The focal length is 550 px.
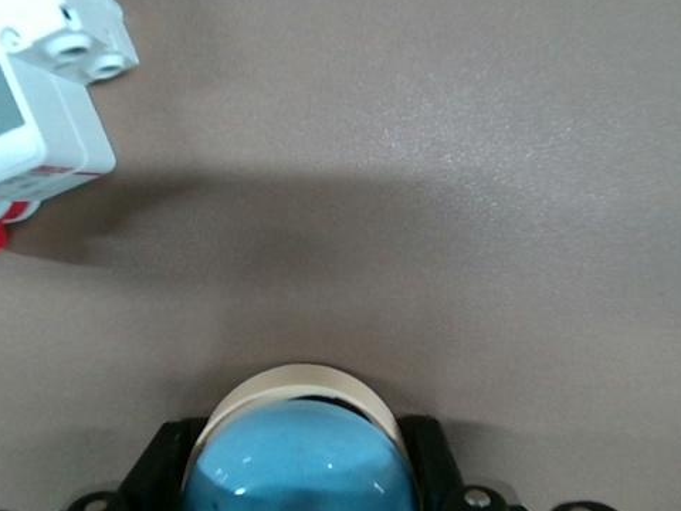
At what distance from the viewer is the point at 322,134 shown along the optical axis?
0.144m

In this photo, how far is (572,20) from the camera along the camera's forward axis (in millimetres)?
139

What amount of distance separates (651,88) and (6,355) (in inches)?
7.43

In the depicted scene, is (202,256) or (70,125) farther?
(202,256)

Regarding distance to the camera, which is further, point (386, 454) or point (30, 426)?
point (30, 426)

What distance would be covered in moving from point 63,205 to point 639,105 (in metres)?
0.155

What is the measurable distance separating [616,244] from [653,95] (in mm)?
40

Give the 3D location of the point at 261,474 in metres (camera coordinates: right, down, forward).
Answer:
(-0.017, 0.047, 0.120)

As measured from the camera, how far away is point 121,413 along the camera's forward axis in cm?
15.4

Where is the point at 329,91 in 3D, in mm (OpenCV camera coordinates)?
(-3, -43, 143)

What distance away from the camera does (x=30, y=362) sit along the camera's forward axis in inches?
6.01

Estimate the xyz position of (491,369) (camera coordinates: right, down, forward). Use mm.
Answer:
(41, 31, 150)

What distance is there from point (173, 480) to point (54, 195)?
0.082 m

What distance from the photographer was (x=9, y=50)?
11.1 cm

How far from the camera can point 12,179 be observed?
11.6 cm

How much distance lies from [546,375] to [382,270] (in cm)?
5.3

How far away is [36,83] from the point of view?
0.388 ft

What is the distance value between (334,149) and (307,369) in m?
0.059

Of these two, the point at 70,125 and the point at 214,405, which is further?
the point at 214,405

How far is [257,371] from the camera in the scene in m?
0.152

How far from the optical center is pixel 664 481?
6.00 inches
